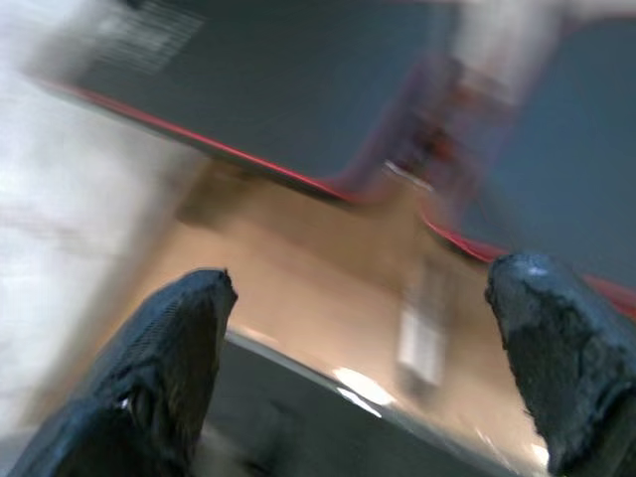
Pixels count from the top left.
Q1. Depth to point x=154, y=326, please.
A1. I'd say 7.0 cm.

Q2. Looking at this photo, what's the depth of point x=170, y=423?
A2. Estimated at 6.9 cm.

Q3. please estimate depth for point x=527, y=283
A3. It's roughly 8.2 cm from the lens.

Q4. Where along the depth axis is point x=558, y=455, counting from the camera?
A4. 7.2 cm or so.

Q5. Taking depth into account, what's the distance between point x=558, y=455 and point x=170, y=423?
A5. My estimate is 6.9 cm.

